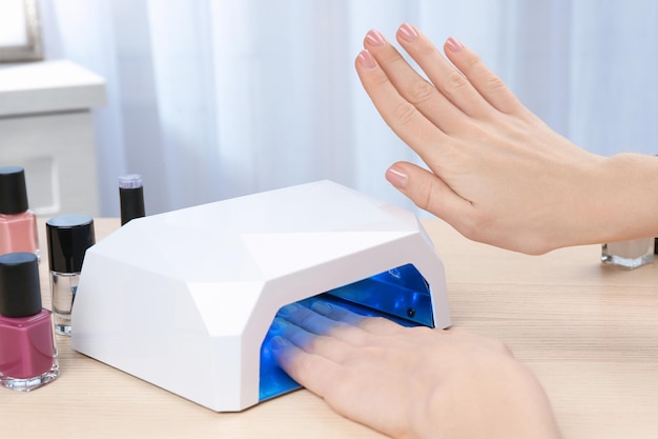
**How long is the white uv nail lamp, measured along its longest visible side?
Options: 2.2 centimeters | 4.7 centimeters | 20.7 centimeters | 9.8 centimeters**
20.7 centimeters

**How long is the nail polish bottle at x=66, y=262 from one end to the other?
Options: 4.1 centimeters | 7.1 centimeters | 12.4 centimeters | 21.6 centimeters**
7.1 centimeters

